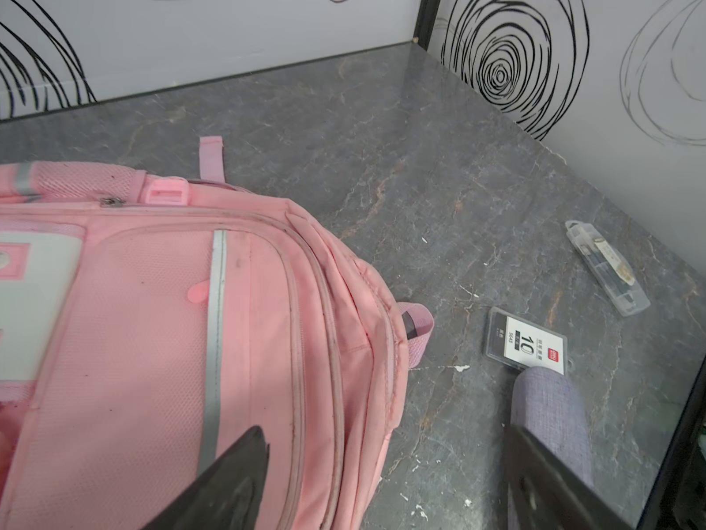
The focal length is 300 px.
Q1. Judged from the camera's view, is the sentence 'the small labelled card pack at (524,342) is not on the gripper's right' true or false?
A1. False

Q2. In the camera's view, would moving the gripper a little to the right bring it sideways nearer to the grey-lilac pouch at (549,412)?
A2. Yes

